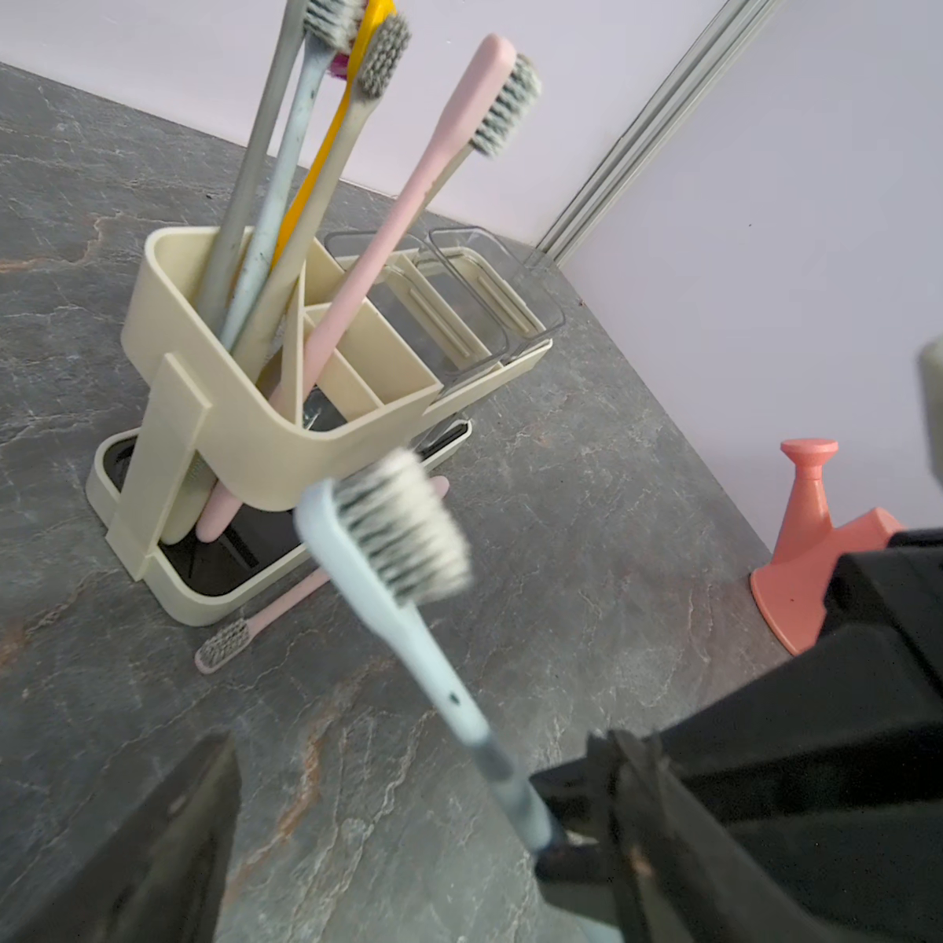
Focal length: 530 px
TCP to the pink toothbrush at (490, 67) along tool axis ... 8cm
hand lateral shift for the pink toothbrush at (490, 67) ... right: 2cm
